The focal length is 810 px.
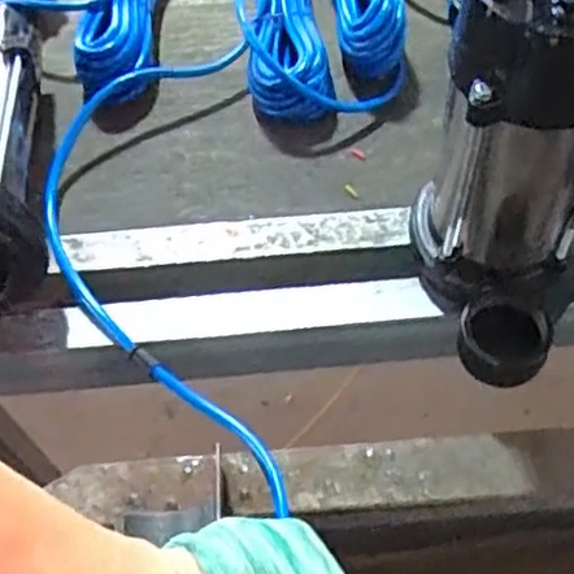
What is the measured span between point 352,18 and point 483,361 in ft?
1.022

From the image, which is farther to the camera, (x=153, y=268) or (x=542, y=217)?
(x=153, y=268)

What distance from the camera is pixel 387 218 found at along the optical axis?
1.972ft

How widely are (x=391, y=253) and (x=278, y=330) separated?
10.0 cm

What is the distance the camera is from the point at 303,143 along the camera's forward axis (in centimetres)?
65.7

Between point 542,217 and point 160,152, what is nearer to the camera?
point 542,217

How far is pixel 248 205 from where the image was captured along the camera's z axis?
24.29 inches

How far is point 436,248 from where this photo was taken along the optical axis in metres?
0.538

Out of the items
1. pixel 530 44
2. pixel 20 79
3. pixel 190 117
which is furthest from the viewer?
pixel 190 117

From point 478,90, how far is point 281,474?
0.851 ft

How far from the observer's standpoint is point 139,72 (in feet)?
2.205

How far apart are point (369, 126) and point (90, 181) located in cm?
22.8

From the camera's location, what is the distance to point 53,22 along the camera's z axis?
0.704 m

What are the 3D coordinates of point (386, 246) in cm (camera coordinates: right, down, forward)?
(7.3, -3.0, 59.1)

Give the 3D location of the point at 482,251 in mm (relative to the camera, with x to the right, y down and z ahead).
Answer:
(127, -23, 525)

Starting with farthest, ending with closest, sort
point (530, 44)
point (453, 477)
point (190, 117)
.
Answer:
point (190, 117), point (453, 477), point (530, 44)

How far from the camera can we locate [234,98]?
2.259 feet

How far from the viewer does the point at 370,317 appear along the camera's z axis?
0.560m

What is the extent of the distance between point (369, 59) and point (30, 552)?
19.33 inches

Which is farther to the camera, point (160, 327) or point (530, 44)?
point (160, 327)

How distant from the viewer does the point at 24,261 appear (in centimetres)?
54.4

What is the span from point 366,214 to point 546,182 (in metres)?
0.150

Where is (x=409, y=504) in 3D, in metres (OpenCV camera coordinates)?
(0.075, 0.132, 0.495)
